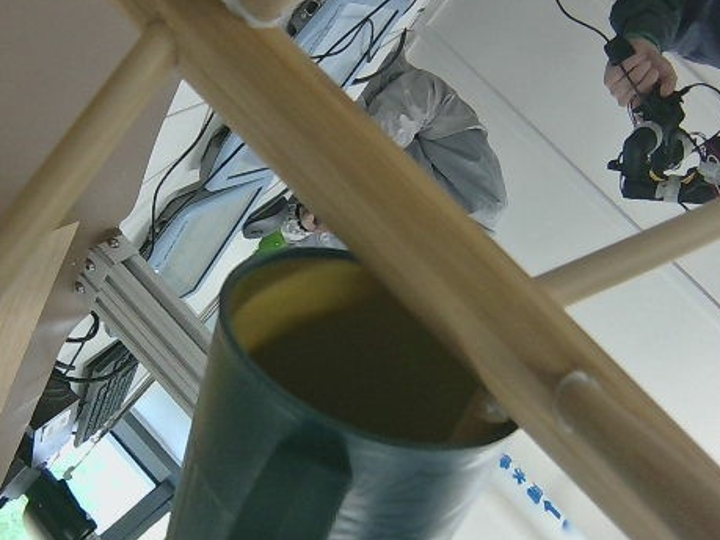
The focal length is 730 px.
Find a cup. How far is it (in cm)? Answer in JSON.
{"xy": [336, 467], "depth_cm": 14.8}
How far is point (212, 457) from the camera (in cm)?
16.3
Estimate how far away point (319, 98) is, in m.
0.158
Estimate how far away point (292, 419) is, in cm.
14.5
